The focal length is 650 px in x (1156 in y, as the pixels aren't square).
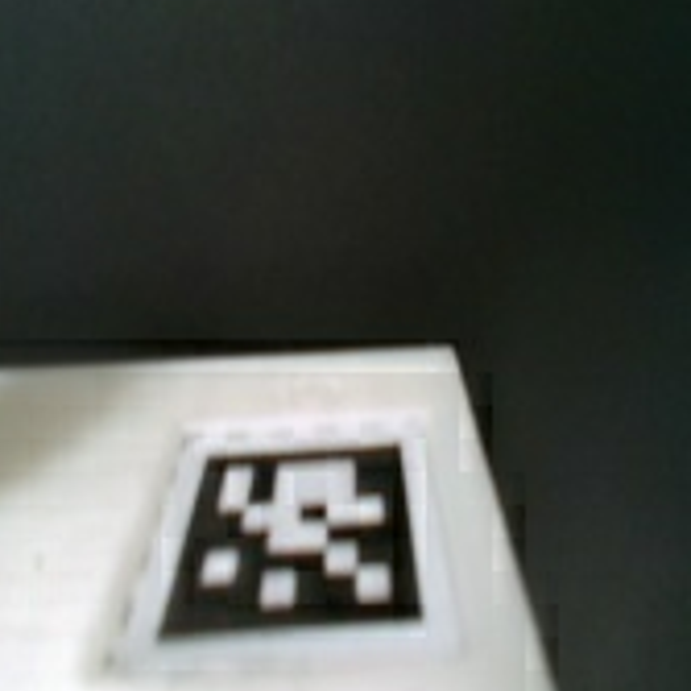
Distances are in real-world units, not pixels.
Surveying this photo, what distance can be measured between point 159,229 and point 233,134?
0.014 meters

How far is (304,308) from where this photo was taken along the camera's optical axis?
100mm

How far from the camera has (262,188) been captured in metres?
0.098

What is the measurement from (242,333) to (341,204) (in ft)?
0.062

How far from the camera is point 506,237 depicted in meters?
0.100

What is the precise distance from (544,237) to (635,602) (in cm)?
4.0

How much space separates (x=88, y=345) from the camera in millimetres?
100

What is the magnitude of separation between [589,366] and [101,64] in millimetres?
78

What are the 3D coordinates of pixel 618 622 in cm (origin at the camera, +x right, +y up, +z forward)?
(4.7, -2.7, 11.0)

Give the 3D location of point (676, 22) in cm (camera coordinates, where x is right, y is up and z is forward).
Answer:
(4.9, 2.7, 9.6)

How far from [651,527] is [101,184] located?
9.2cm

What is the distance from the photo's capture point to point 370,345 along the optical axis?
0.102 meters

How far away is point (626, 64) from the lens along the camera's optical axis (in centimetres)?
9.7

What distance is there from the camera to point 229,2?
9.4 centimetres

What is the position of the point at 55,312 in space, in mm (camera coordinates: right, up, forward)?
(-43, 3, 99)

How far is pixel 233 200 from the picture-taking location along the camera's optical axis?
98 millimetres

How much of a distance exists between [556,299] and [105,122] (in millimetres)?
69

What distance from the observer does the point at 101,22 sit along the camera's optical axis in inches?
3.68
